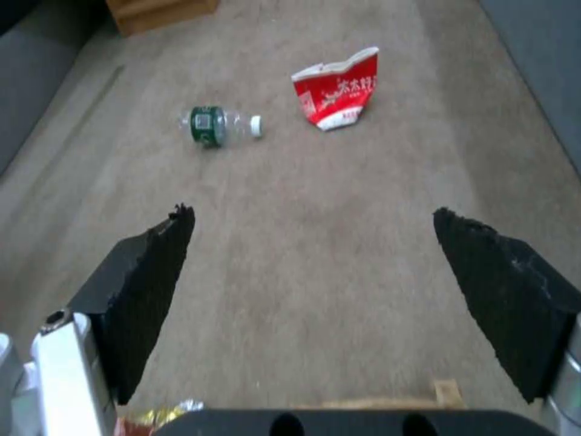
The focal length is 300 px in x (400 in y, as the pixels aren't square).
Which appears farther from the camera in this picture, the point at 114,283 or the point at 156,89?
the point at 156,89

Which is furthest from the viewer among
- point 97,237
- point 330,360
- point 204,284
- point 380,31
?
point 380,31

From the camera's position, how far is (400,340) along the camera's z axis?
0.352 meters

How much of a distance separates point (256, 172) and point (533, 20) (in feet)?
1.609

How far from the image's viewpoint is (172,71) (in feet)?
2.977

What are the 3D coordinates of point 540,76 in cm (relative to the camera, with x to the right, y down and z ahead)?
(40.2, -17.3, 47.2)

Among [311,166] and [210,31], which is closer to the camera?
[311,166]

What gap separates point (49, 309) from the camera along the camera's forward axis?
1.666ft

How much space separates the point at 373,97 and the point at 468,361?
16.54 inches

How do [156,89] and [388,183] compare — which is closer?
[388,183]

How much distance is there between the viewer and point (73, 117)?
35.32 inches

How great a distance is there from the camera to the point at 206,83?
2.671ft

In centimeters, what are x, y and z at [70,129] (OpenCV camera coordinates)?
(-64.6, -19.8, 85.6)

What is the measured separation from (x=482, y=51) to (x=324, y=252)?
0.486m

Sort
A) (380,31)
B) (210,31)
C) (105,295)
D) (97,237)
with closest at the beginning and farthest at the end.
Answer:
(105,295) → (97,237) → (380,31) → (210,31)

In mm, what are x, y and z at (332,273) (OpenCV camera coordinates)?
(59, 58, 420)

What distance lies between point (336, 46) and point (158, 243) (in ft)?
2.491

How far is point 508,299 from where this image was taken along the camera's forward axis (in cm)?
8.6

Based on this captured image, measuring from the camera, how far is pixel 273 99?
69.5 cm

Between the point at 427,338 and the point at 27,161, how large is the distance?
102.6 cm

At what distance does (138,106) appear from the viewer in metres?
0.838

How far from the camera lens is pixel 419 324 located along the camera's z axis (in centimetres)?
35.6

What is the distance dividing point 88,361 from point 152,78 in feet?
3.276
